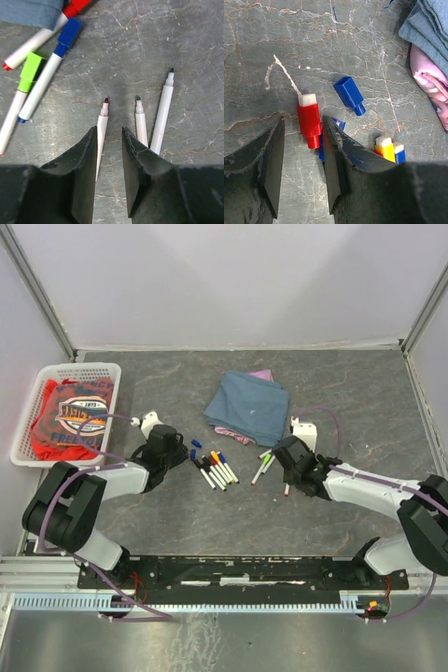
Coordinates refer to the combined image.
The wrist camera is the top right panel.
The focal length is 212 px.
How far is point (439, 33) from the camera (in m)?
0.169
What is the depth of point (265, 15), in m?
0.145
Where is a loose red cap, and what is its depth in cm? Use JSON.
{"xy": [309, 119], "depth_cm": 15.1}
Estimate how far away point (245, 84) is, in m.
0.143
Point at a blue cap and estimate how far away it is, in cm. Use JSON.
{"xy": [349, 94], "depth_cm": 16.5}
